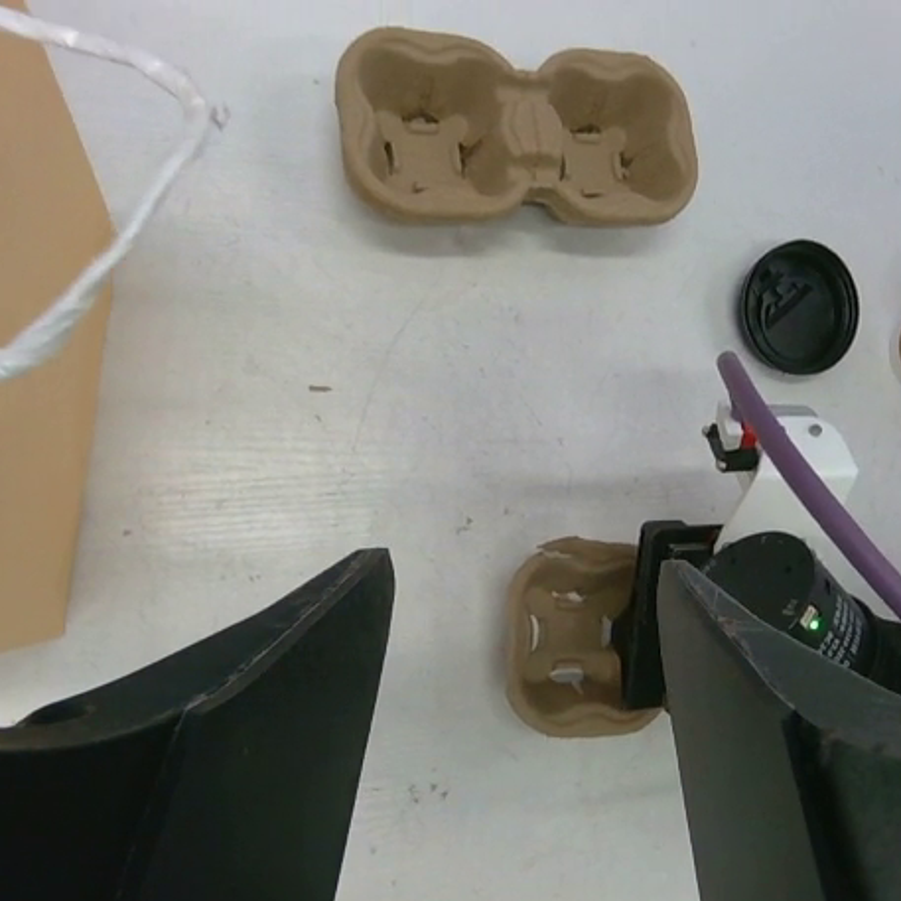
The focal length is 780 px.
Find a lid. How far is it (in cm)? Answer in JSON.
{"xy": [799, 300], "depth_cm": 54.1}
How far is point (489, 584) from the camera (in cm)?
45.4
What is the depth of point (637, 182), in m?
0.49
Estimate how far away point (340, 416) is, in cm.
43.4
